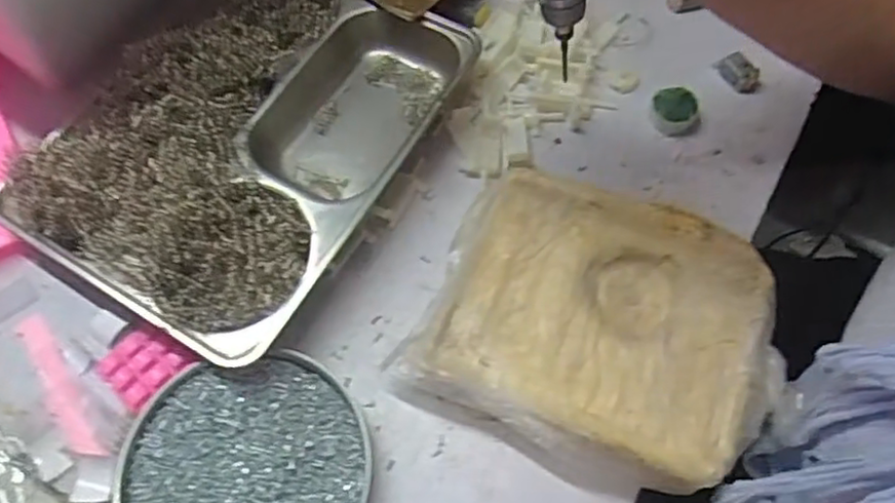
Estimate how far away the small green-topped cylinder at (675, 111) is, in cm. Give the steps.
Opposite edges: (676, 86), (676, 137)
Real span ≈ 3.7 cm
Span in the image = 137 - 86 = 51 px
Focal length ≈ 680 px
Distance = focal length × real span / span in the image = 680 × 3.7 / 51 = 49.3 cm
